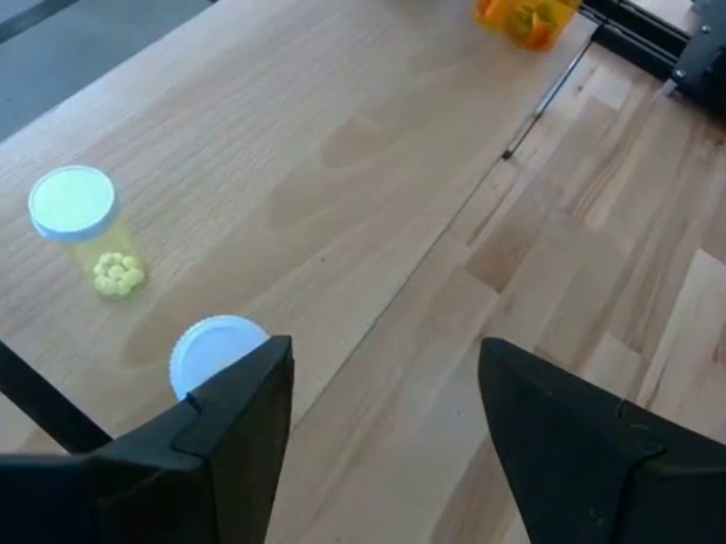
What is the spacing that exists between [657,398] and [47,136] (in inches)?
17.91

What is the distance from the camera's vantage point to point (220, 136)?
256 millimetres

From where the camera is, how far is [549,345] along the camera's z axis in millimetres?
399

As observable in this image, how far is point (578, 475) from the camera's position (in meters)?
0.070

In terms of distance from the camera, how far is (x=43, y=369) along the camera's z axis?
188 mm

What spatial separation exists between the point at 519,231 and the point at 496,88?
170mm

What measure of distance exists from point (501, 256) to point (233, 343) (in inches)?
12.94

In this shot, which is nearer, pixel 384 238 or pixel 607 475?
pixel 607 475

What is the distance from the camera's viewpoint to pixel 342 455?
1.089 feet

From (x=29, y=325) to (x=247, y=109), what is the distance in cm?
15.1

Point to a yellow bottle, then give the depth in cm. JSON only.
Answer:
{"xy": [76, 219], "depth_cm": 15.4}

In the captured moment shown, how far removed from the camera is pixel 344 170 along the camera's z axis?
259 millimetres

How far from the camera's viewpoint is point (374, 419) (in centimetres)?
34.8

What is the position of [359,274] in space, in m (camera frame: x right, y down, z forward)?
(-0.002, 0.001, 0.233)

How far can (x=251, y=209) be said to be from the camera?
9.41 inches

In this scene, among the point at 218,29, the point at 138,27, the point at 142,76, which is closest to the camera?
the point at 142,76

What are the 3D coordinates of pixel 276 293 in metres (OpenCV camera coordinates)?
(-0.039, 0.010, 0.221)

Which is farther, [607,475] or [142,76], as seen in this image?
[142,76]
